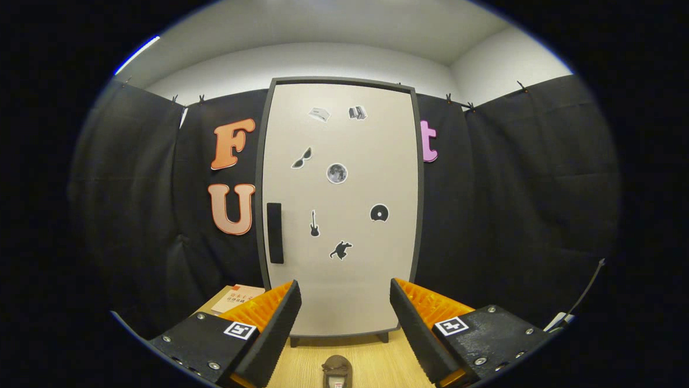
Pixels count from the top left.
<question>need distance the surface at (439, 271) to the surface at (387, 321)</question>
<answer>74.5 cm.</answer>
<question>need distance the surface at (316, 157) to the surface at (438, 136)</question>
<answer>89.7 cm.</answer>
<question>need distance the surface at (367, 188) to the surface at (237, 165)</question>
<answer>78.7 cm.</answer>
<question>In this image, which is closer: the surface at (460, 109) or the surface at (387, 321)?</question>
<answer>The surface at (387, 321).</answer>
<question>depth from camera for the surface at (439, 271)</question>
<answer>95.7 cm.</answer>
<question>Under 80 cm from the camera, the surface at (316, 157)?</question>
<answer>Yes.</answer>
